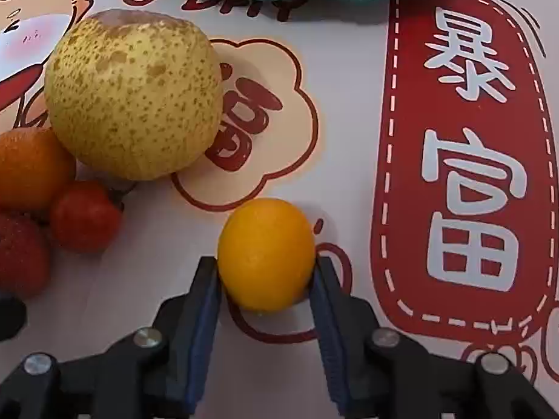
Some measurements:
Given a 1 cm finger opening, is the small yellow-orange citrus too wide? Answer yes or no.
Yes.
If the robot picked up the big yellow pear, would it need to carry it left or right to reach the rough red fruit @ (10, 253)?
left
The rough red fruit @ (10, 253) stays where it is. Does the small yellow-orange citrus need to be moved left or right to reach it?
left
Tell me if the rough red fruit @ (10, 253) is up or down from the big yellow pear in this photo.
down
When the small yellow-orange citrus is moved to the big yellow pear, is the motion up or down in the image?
up
